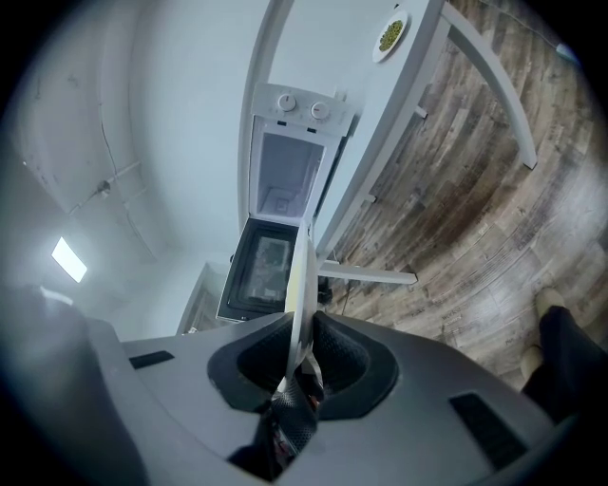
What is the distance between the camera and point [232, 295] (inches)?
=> Somewhere near 13.8 inches.
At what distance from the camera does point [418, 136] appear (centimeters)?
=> 82.1 centimeters or so.
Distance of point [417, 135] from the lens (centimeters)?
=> Estimated at 82.8 centimeters.
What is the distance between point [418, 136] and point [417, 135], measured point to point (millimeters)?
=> 17 millimeters
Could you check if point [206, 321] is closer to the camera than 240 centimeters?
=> No
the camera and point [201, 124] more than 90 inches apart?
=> No
